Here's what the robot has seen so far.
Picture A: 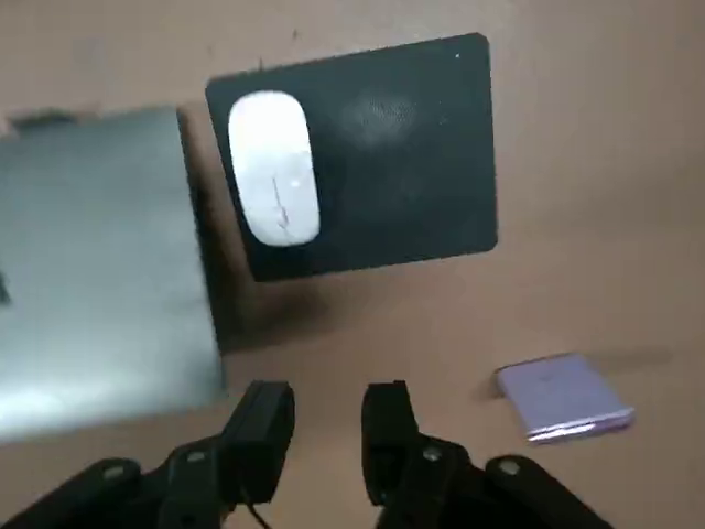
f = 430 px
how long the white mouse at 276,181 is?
About 11.2 cm.
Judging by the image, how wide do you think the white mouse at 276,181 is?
About 5.6 cm.
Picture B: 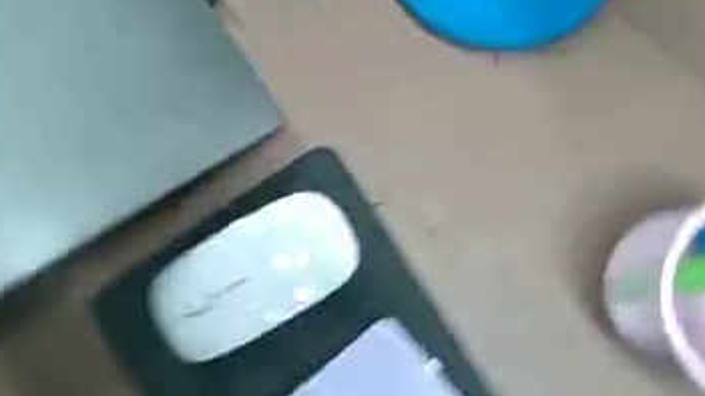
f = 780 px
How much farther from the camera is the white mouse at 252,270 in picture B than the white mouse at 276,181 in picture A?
8.2 cm.
